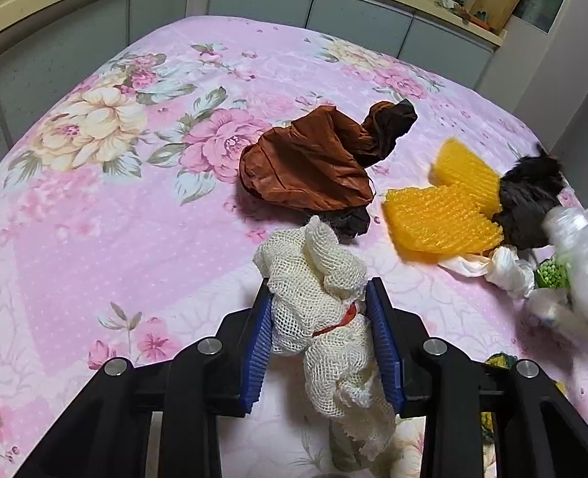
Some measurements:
Say which is more distant from the camera: the brown wrapper located at (x=313, y=168) or the spot at (x=544, y=27). Use a full sentence.
Answer:
Between the brown wrapper located at (x=313, y=168) and the spot at (x=544, y=27), the more distant from the lens is the spot at (x=544, y=27).
I'd like to know the distance between the brown wrapper located at (x=313, y=168) and the black bag located at (x=529, y=198). Use a full sentence.
Answer:
From the brown wrapper located at (x=313, y=168) to the black bag located at (x=529, y=198) it is 16.1 cm.
From the camera, how far is the black bag located at (x=529, y=198)? Use a full sentence.
Answer:
Seen from the camera, the black bag located at (x=529, y=198) lies at a depth of 18.2 cm.
How much distance separates the camera from the pink floral cloth located at (x=114, y=204)? Use a full sentence.
Answer:
The pink floral cloth located at (x=114, y=204) is at a depth of 17.1 cm.
i need the depth for the spot at (x=240, y=1)
Use a full sentence.
Answer:
The spot at (x=240, y=1) lies at roughly 84.6 cm from the camera.
